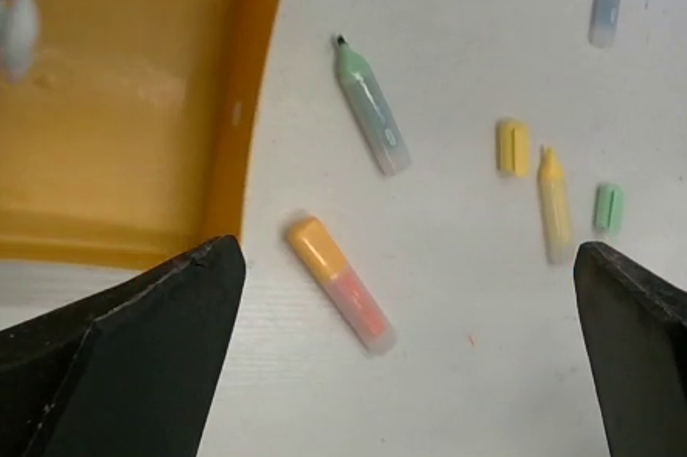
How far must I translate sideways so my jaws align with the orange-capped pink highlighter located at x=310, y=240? 73 mm to the left, more or less.
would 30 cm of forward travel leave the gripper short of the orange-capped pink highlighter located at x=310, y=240 No.
